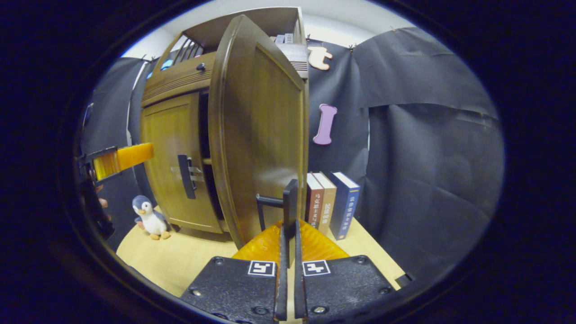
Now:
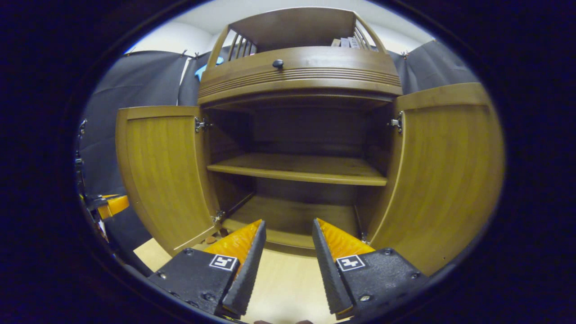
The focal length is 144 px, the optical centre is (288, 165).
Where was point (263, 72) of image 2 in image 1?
[191, 74]
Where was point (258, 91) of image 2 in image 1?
[184, 91]
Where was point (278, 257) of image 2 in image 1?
[224, 245]
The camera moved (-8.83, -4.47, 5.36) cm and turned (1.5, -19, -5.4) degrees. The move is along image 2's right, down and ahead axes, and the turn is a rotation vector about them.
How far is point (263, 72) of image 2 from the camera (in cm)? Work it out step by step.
Match in image 1: (191, 74)
Lens distortion: too large to triangulate
Depth by eye ~ 27.2 cm
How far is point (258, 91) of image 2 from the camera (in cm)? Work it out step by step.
Match in image 1: (184, 91)
Lens distortion: too large to triangulate
Depth by eye ~ 28.5 cm
